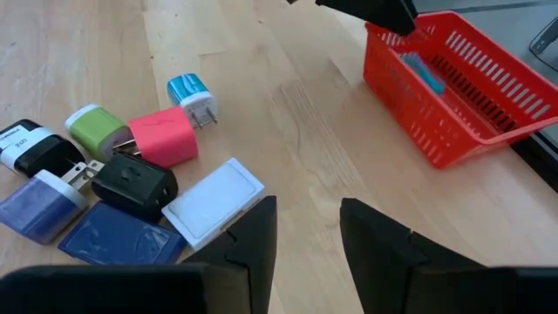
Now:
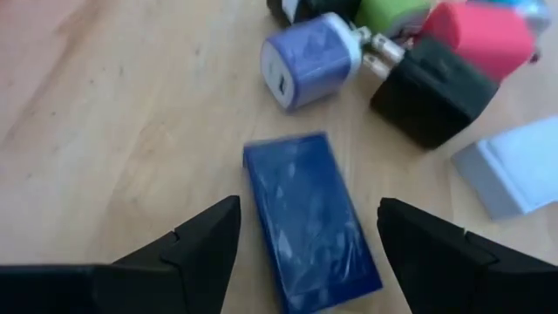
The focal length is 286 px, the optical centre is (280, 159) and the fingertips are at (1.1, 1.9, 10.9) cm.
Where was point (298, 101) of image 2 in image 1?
[44, 239]
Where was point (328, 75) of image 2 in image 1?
[51, 213]
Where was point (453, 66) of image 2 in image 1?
[133, 171]
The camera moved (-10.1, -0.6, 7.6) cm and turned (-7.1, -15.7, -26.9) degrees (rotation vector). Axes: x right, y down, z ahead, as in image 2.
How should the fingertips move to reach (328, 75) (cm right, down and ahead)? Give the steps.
In image 1: (51, 213)
Lens distortion: small
With the camera's turn undone = (51, 213) rotated by (7.1, 15.7, 26.9) degrees = (164, 96)
Parallax in x = 164 - 328 = -164 px
Pixels from centre = 164 - 280 = -116 px
Depth = (focal length · move right - pixels from centre · move ahead) / parallax = (286 · (-10.1) - (-116) · 7.6) / (-164) = (-2888.6 - (-881.6)) / (-164) = -2007 / (-164) = 12.2 cm
Right of the camera = (x - centre x) · depth / focal length = (328 - 280) · 12.2 / 286 = 2.0 cm
Down from the camera = (y - centre y) · depth / focal length = (75 - 159) · 12.2 / 286 = -3.6 cm
From the fingertips = (right, down, depth) - fingertips = (2.0, -3.6, 12.2) - (1.1, 1.9, 10.9) = (0.9, -5.5, 1.3) cm
Between the fingers? no
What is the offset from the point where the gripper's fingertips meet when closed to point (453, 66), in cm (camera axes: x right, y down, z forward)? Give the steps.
In image 1: (133, 171)
Lens distortion: small
With the camera's turn undone = (133, 171) rotated by (7.1, 15.7, 26.9) degrees = (235, 92)
Parallax in x = 235 - 453 = -218 px
Pixels from centre = 235 - 280 = -45 px
Depth = (focal length · move right - pixels from centre · move ahead) / parallax = (286 · (-10.1) - (-45) · 7.6) / (-218) = (-2888.6 - (-342)) / (-218) = -2546.6 / (-218) = 11.7 cm
Right of the camera = (x - centre x) · depth / focal length = (453 - 280) · 11.7 / 286 = 7.1 cm
Down from the camera = (y - centre y) · depth / focal length = (66 - 159) · 11.7 / 286 = -3.8 cm
From the fingertips = (right, down, depth) - fingertips = (7.1, -3.8, 11.7) - (1.1, 1.9, 10.9) = (6.0, -5.7, 0.8) cm
Between the fingers? no
